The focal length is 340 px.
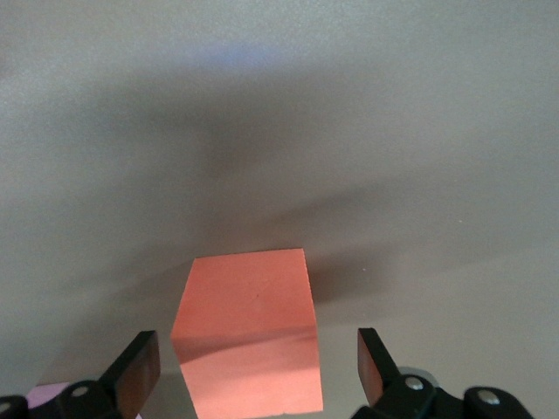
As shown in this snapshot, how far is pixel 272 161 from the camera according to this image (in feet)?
0.546

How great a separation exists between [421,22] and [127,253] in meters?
0.185

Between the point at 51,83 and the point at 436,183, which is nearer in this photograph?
the point at 51,83

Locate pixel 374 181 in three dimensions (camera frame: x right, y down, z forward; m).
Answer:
(0.047, -0.015, 0.173)

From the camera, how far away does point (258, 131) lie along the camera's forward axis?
16.0 centimetres

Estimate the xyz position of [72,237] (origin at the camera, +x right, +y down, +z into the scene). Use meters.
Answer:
(-0.114, 0.015, 0.184)

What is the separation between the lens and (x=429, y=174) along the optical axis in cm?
17.2

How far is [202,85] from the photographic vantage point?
15.0cm

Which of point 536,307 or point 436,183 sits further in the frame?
point 536,307

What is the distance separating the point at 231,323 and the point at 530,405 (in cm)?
26.8

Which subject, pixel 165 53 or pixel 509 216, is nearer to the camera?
pixel 165 53

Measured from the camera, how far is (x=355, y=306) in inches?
8.33

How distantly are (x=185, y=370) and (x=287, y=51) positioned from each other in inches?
5.79

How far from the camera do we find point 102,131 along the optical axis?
0.517 ft

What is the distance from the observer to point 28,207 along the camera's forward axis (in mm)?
175

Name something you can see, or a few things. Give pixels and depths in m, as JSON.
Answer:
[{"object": "orange block", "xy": [249, 337], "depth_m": 0.142}]

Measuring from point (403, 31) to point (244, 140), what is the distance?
0.274 feet

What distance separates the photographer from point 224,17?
0.452ft
